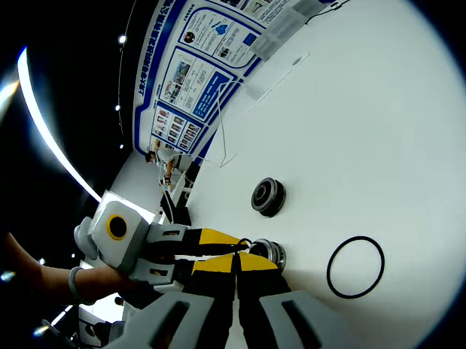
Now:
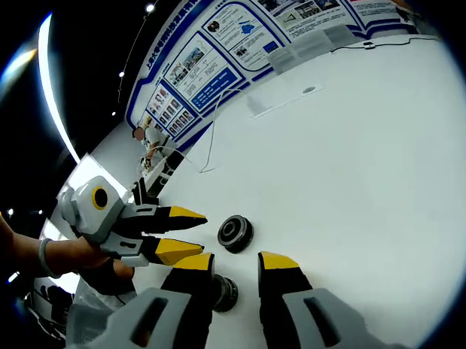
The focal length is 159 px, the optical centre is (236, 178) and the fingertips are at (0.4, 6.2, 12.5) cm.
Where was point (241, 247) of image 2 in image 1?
[276, 209]
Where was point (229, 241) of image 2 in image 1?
[263, 204]
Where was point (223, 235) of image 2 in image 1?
[255, 199]
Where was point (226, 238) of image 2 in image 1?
[260, 202]
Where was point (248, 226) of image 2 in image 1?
[279, 186]
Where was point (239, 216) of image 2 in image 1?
[268, 178]
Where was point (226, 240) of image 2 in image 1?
[259, 204]
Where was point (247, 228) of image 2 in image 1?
[278, 188]
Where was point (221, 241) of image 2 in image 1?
[255, 206]
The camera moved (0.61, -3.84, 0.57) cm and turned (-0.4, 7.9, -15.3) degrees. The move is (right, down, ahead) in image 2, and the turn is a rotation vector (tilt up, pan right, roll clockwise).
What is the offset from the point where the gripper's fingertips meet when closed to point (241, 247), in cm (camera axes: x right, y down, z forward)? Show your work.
In image 1: (276, 209)
Lens distortion: too large to triangulate
Depth by eye ≈ 16.6 cm
Right of the camera ≈ 0.6 cm
Down from the camera ≈ 7.8 cm
Offset = (right, down, depth) - fingertips = (0.6, 7.8, 16.6) - (0.4, 6.2, 12.5) = (0.2, 1.6, 4.1) cm
Is that point where the fingertips would close? no
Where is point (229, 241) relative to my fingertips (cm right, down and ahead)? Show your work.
In image 1: (263, 204)
Lens distortion: too large to triangulate
Depth by eye ≈ 16.4 cm
Right of the camera ≈ -0.7 cm
Down from the camera ≈ 6.9 cm
Offset = (right, down, depth) - fingertips = (-0.7, 6.9, 16.4) - (0.4, 6.2, 12.5) = (-1.1, 0.7, 3.9) cm
Is that point where the fingertips would close? no
